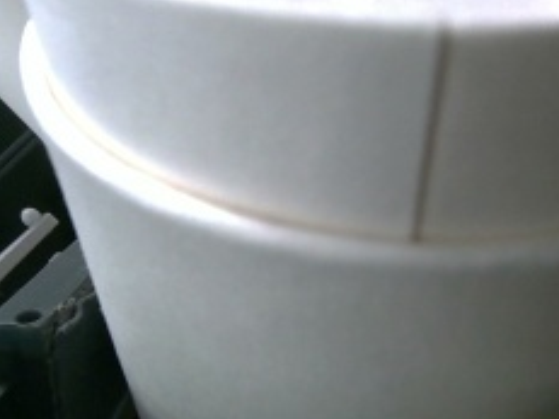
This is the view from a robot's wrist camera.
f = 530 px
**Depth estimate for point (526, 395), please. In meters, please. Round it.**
Close to 0.05 meters.

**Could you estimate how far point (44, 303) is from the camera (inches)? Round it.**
It's about 3 inches away.

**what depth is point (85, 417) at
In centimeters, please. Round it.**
Close to 7 centimeters.

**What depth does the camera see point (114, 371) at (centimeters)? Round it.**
8 centimeters from the camera.

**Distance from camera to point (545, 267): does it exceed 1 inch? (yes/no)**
yes

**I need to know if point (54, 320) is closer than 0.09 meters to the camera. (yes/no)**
yes

